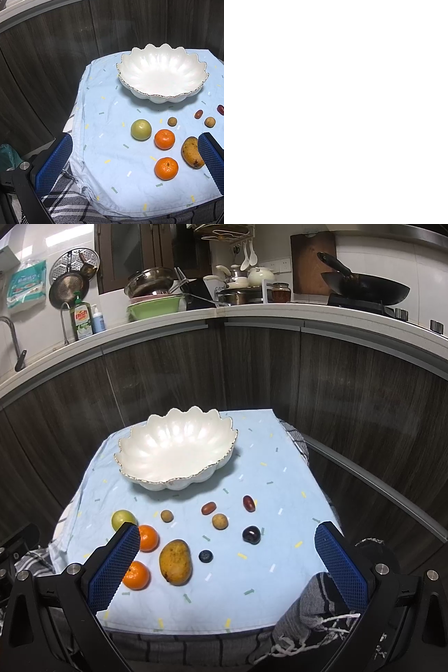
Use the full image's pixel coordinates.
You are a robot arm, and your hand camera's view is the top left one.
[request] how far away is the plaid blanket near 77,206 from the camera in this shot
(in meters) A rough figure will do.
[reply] approx. 0.19 meters
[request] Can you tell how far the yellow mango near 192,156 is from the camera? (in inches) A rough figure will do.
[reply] approx. 11 inches
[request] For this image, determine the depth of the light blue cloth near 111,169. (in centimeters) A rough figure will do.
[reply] approx. 29 centimeters
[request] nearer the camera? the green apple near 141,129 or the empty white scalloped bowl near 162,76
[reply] the green apple
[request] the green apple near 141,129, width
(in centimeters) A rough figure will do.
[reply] approx. 5 centimeters
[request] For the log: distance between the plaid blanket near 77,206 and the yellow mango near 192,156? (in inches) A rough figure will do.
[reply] approx. 9 inches
